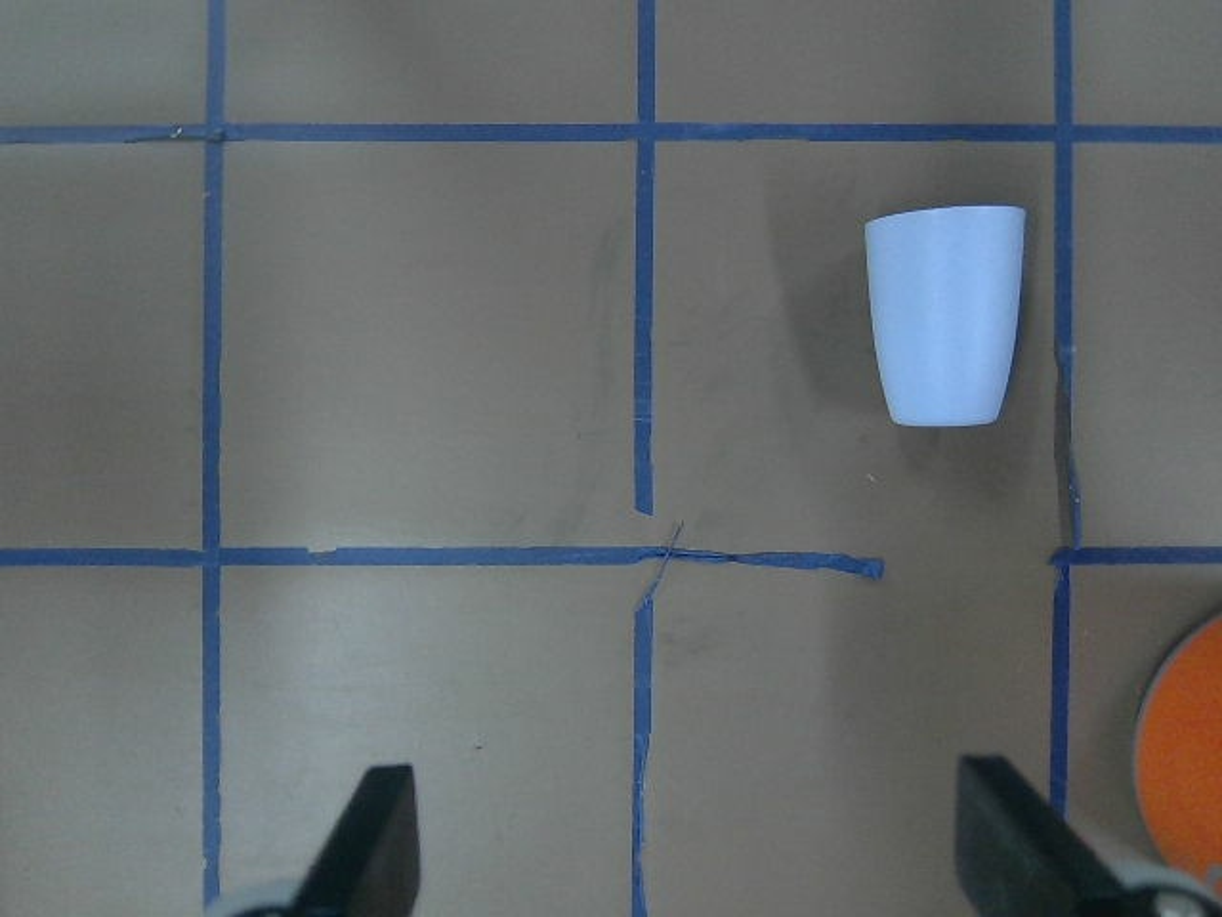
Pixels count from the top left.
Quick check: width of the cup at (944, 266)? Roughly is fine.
My estimate is 7 cm.
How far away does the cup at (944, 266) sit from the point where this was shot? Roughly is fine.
44 cm.
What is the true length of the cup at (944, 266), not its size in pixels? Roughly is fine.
Maybe 11 cm.
